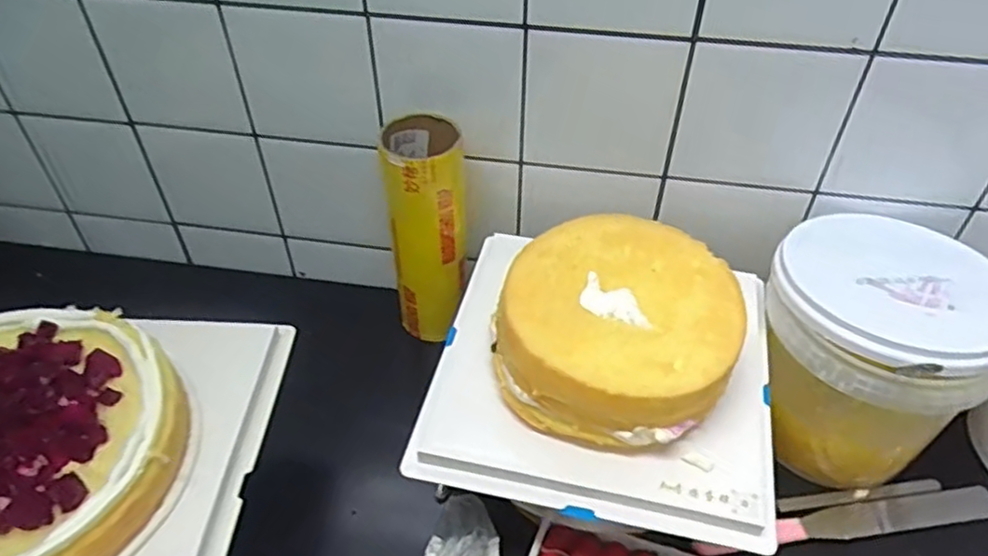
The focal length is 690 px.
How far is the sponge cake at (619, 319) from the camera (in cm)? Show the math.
Edges: (492, 328), (747, 328)
Actual size ~ 21.5 cm
Size in the image = 747 - 492 = 255 px
Distance = focal length * actual size / size in the image = 690 * 21.5 / 255 = 58.2 cm
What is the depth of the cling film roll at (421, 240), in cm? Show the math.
Edges: (417, 114), (441, 341)
Actual size ~ 25.0 cm
Size in the image = sqrt((441 - 417)**2 + (341 - 114)**2) = 228 px
Distance = focal length * actual size / size in the image = 690 * 25.0 / 228 = 75.7 cm
